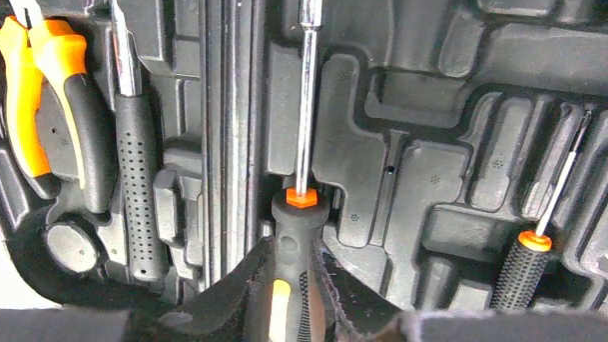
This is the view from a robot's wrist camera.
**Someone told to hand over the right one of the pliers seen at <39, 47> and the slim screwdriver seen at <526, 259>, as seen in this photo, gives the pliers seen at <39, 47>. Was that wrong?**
yes

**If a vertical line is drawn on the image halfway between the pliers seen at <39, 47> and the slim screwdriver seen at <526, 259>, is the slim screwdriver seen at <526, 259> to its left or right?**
right

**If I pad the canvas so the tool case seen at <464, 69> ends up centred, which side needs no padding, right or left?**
left

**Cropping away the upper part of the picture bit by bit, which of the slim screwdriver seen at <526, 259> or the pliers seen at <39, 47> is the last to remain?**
the slim screwdriver

